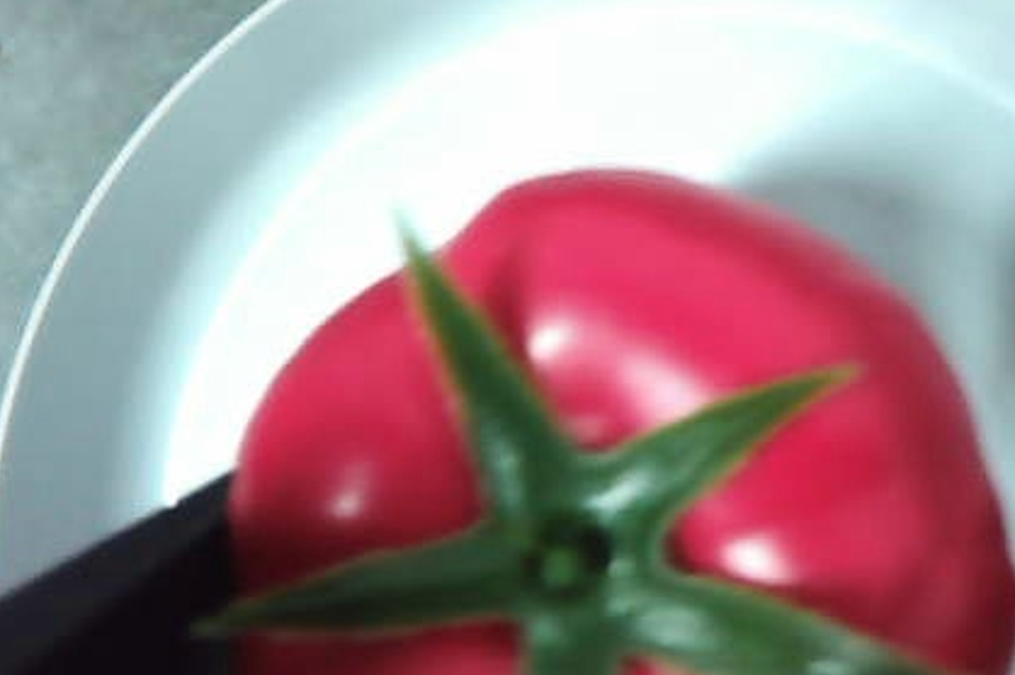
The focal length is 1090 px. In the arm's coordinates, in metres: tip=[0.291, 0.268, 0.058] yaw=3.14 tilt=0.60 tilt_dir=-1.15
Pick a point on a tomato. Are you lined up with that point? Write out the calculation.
Tomato: at (654, 299)
Where the gripper would land if it went straight down: (664, 487)
Gap right in the image ≈ 0.008 m
Gap up in the image ≈ 0.017 m
Image right, in the arm's axes = (cos(yaw), sin(yaw)) = (cos(3.14), sin(3.14)) = (-1.000, 0.002)
Image up, in the arm's axes = (-sin(yaw), cos(yaw)) = (-0.002, -1.000)
Move = gap right × image right + gap up × image up = 0.008 × (-1.000, 0.002) + 0.017 × (-0.002, -1.000) = (-0.008, -0.017) m
New position = tip + move = (0.291, 0.268) + (-0.008, -0.017) = (0.283, 0.251) m
Distance to move = √((-0.008)² + (-0.017)²) = 0.019 m
Lined up (within 0.02 m)? 0.019 < 0.02, so yes
